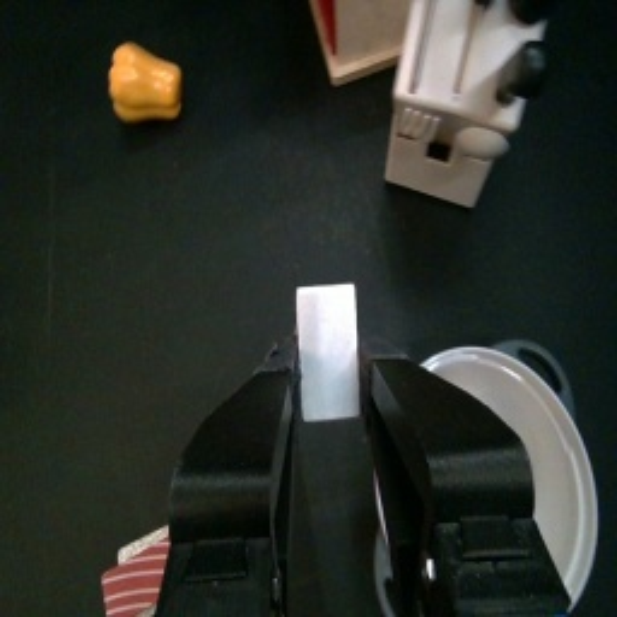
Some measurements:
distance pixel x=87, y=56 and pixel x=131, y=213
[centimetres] 16.1
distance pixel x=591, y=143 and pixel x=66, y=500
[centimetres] 44.7
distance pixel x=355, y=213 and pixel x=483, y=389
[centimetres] 13.8
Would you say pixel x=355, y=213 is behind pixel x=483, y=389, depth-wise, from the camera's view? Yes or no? yes
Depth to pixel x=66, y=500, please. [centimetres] 26.6
